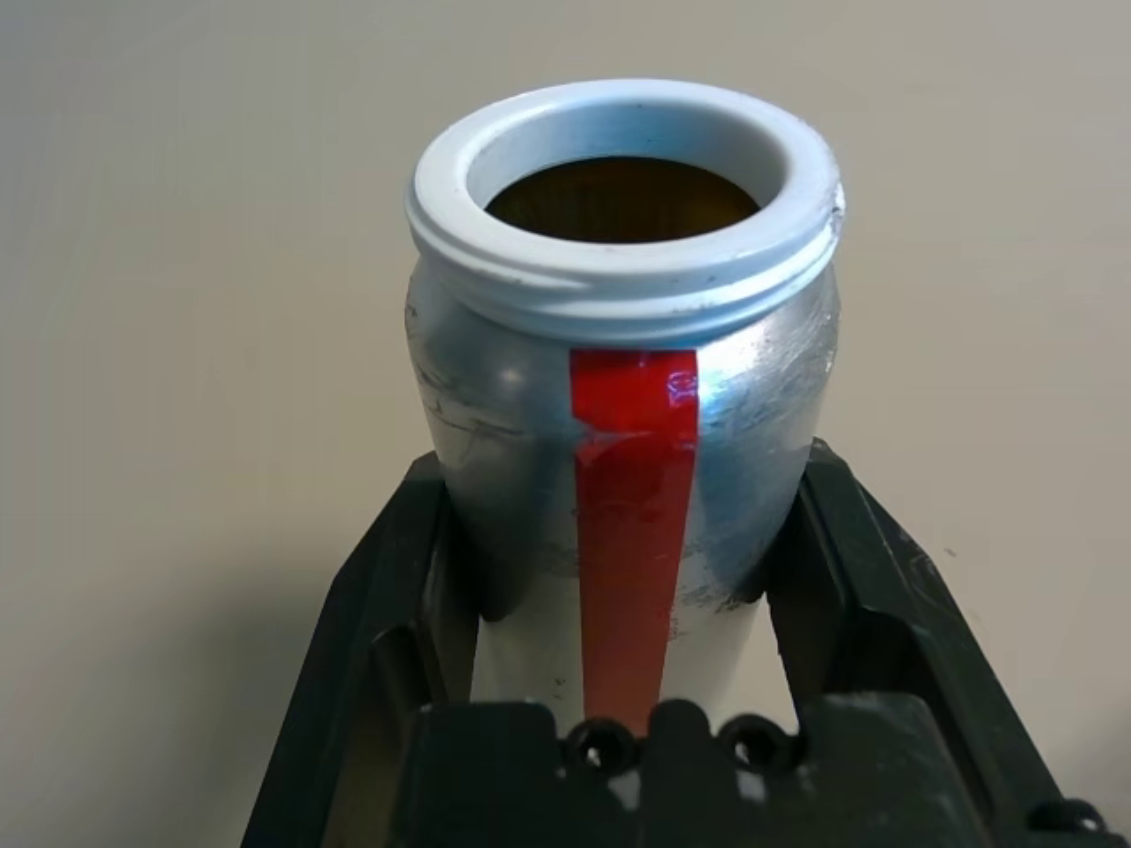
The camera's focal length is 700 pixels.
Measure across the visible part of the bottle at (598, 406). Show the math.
Actual size ~ 4.7 cm
Edges: (425, 406), (819, 406)
Size in the image = 819 - 425 = 394 px
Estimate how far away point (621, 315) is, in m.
0.07
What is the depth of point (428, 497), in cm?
9.8
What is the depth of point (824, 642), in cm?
8.6
